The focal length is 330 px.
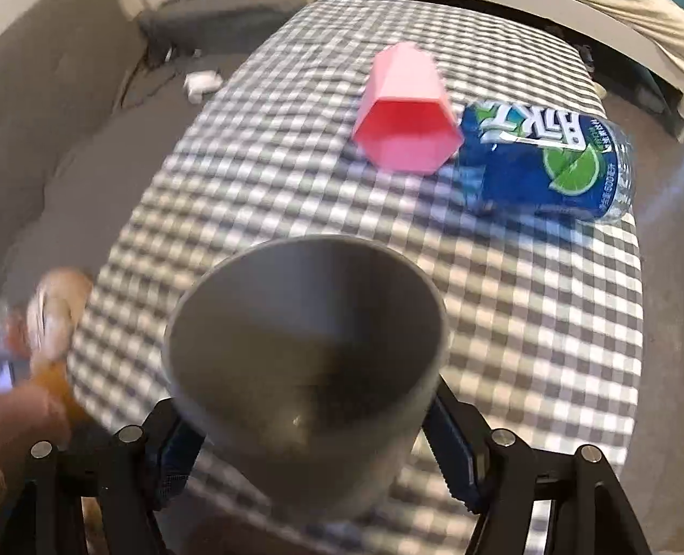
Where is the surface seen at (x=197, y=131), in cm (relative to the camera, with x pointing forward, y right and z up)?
(25.8, -12.7, 13.2)

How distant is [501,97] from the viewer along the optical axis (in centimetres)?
24.1

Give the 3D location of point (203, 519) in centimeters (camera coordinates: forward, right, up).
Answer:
(13.7, -7.4, -13.5)

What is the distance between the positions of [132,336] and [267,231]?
11.5 centimetres

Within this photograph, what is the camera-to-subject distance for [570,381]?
0.148 meters

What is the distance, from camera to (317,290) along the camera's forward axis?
0.103 m

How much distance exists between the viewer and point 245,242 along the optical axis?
20.3 centimetres

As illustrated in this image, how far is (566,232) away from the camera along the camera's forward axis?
0.184 meters

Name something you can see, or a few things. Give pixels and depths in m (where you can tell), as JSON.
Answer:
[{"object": "pink faceted cup", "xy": [405, 118], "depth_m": 0.181}, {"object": "grey cup", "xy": [307, 351]}, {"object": "lime label", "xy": [550, 166], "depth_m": 0.145}, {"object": "checked tabletop", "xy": [534, 324], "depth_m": 0.164}]

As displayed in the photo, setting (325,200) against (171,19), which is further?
(171,19)

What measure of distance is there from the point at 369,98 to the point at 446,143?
55 millimetres

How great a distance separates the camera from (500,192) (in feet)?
0.539

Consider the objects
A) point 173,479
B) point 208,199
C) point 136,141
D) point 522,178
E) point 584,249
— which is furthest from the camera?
point 136,141

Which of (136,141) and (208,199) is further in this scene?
(136,141)

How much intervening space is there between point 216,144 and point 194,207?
0.065 metres

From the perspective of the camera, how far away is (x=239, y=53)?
68.8 centimetres

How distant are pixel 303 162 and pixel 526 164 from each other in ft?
0.485

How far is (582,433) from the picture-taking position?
0.135 m
